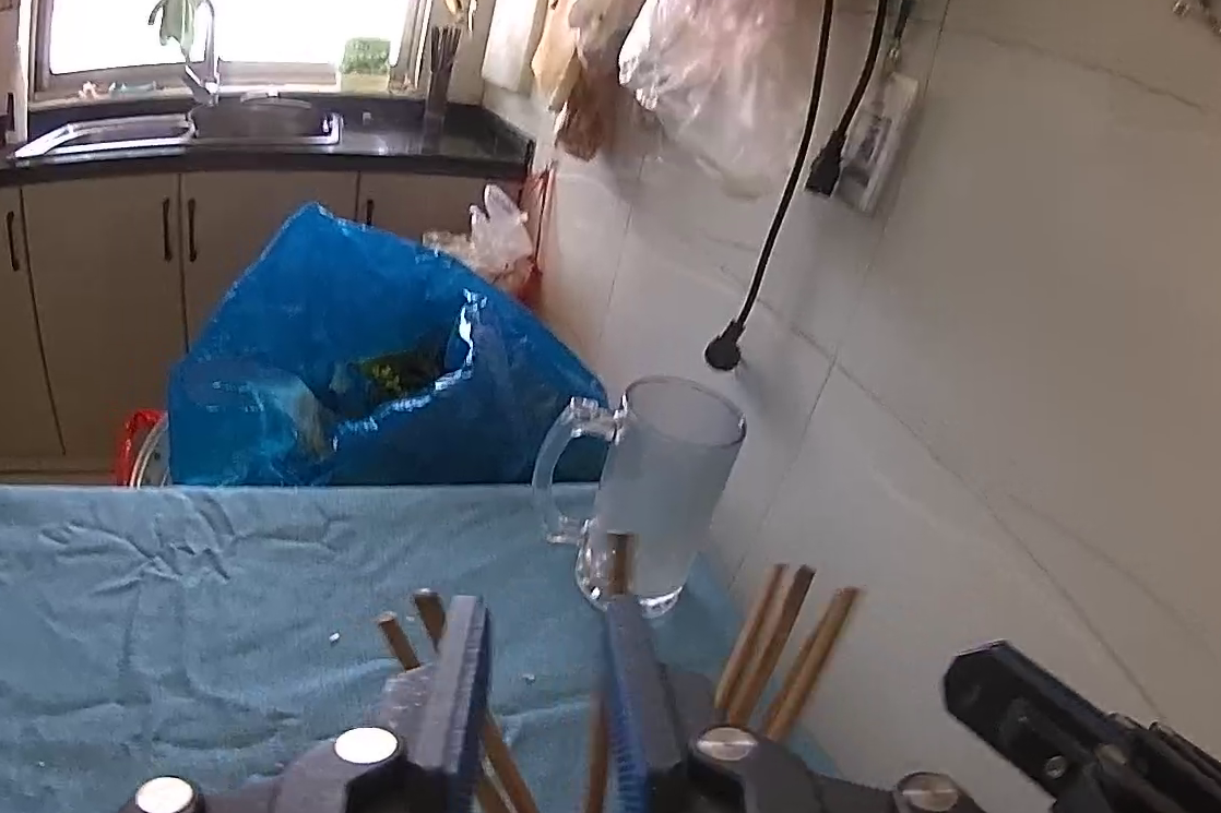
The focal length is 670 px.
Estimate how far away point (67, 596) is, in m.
0.354
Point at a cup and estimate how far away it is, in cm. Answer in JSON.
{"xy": [673, 434], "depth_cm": 41.6}
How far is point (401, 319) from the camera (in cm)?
73.9
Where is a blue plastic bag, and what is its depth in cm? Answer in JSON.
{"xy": [357, 360], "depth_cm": 75.3}
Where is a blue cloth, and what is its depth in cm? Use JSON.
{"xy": [11, 656], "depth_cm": 30.4}
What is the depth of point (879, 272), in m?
0.473
